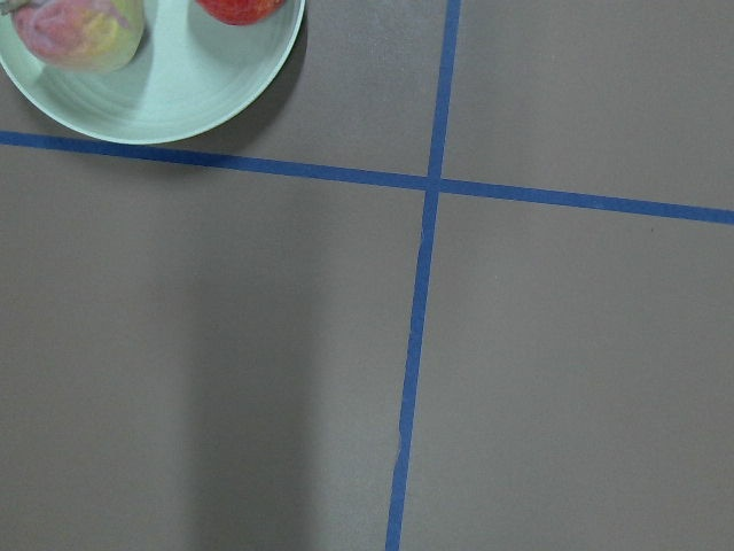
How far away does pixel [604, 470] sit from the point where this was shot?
The distance between the camera and pixel [604, 470] comes out to 0.392 m.
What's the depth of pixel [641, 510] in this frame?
As far as I can tell, pixel [641, 510] is 0.392 m from the camera.
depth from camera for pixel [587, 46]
Relative to the camera, pixel [587, 46] sits at a depth of 0.391 m.
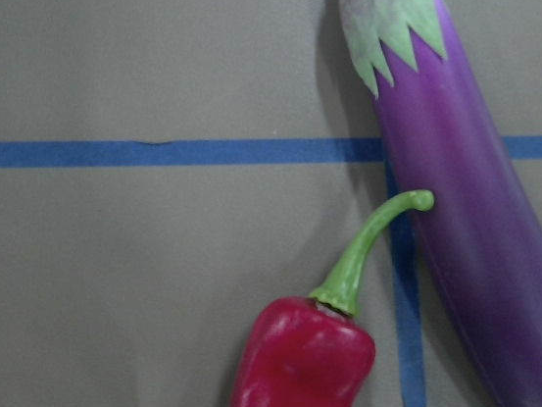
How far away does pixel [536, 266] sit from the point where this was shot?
The distance between the camera and pixel [536, 266] comes out to 0.147 m.
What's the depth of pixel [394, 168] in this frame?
As far as I can tell, pixel [394, 168] is 0.166 m from the camera.
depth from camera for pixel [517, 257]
Relative to the camera, pixel [517, 257] sits at a depth of 0.147 m.
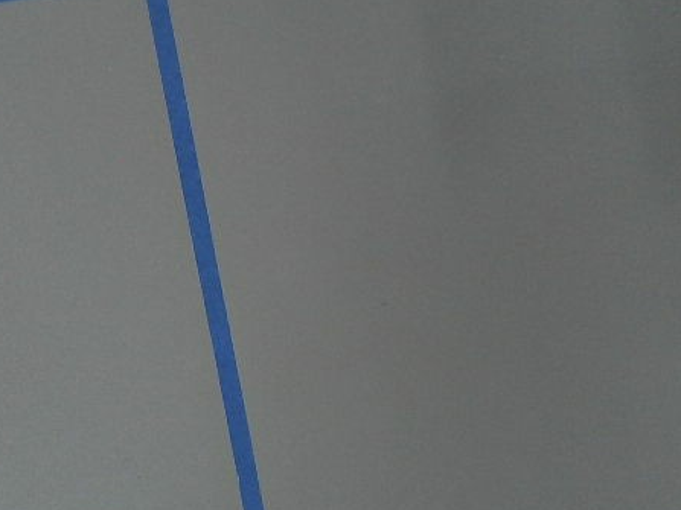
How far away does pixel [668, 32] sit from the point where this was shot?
The distance between the camera and pixel [668, 32] comes out to 0.381 m.
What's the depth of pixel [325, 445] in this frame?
As far as I can tell, pixel [325, 445] is 0.360 m from the camera.
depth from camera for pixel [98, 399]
Relative to the camera, pixel [98, 399] sits at a depth of 0.344 m.
